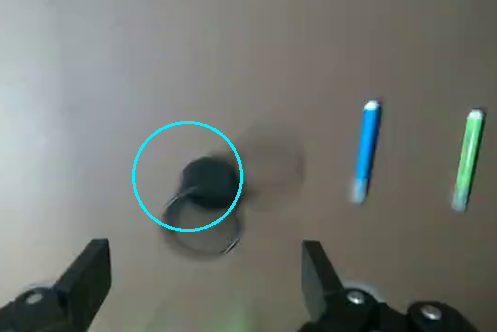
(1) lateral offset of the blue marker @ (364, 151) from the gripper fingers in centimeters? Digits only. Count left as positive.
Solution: -17
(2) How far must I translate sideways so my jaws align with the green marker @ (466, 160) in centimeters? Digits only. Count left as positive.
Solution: -30
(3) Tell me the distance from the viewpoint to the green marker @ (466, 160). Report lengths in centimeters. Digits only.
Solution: 43
